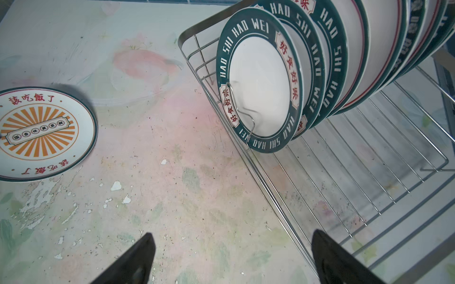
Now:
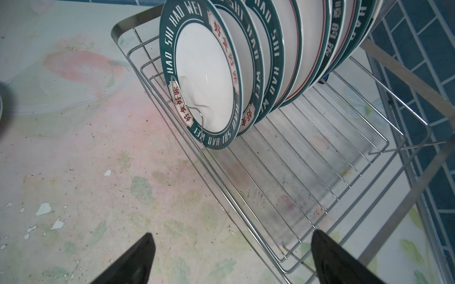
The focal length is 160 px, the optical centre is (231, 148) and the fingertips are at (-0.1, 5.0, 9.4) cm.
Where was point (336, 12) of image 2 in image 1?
[410, 28]
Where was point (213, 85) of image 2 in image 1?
[265, 92]
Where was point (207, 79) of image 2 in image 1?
[259, 86]
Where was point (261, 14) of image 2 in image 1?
[325, 30]
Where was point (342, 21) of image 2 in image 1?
[417, 36]
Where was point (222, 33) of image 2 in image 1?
[288, 53]
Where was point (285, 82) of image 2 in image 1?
[342, 95]
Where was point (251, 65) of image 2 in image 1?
[310, 80]
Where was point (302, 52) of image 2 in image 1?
[365, 68]
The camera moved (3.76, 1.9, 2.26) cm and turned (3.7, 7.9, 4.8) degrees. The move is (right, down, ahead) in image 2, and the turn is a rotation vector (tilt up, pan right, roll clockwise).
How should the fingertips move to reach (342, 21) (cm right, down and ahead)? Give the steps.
Same point in image 1: (417, 36)
Lens distortion: small
Without the rotation = (417, 36) rotated by (-3.7, -7.9, -4.8) degrees = (359, 52)
Disparity in y = 52 - 21 = 31 px
Pixels from centre = 52 - 148 = -96 px
Depth = (focal length * move down - pixels from centre * move ahead) / disparity = (160 * 1.9 - (-96) * 2.26) / 31 = (304 - (-216.96)) / 31 = 520.96 / 31 = 16.8 cm
Right of the camera ~ 11.6 cm
Down from the camera ~ -12.6 cm
Offset = (right, down, depth) - fingertips = (11.6, -12.6, 16.8) - (-0.1, 5.0, 9.4) = (11.7, -17.6, 7.4) cm
Between the fingers? no
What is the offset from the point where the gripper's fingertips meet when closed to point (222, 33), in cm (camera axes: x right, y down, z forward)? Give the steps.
Same point in image 1: (288, 53)
Lens distortion: small
Without the rotation = (288, 53) rotated by (-3.7, -7.9, -4.8) degrees = (256, 66)
Disparity in x = 256 - 222 = 34 px
Pixels from centre = 256 - 231 = 25 px
Depth = (focal length * move right - pixels from centre * move ahead) / disparity = (160 * 3.76 - 25 * 2.26) / 34 = (601.6 - 56.5) / 34 = 545.1 / 34 = 16.0 cm
Right of the camera ~ -0.9 cm
Down from the camera ~ -10.7 cm
Offset = (right, down, depth) - fingertips = (-0.9, -10.7, 16.0) - (-0.1, 5.0, 9.4) = (-0.8, -15.7, 6.6) cm
Between the fingers? no
